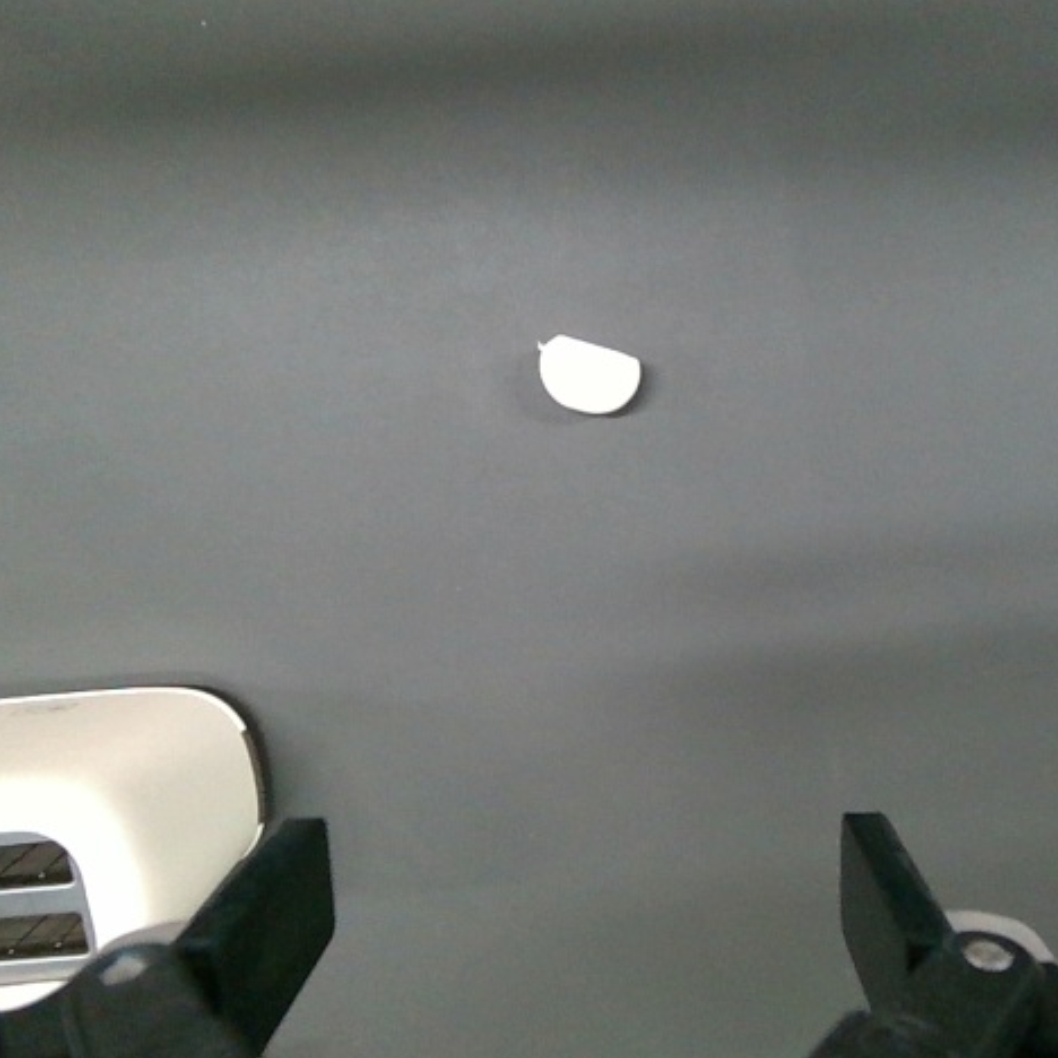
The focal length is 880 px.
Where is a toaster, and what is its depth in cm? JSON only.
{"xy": [84, 805], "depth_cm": 44.7}
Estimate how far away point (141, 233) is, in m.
0.549
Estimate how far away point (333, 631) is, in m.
0.596
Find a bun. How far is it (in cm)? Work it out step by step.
Position in the image: (588, 374)
Endpoints: (538, 362), (637, 395)
Size in pixels = √((637 - 538)² + (395 - 362)²) = 104 px
True size ≈ 6.4 cm
Distance from the camera = focal length × true size / size in pixels = 880 × 6.4 / 104 = 54.2 cm
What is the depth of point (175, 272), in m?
0.553
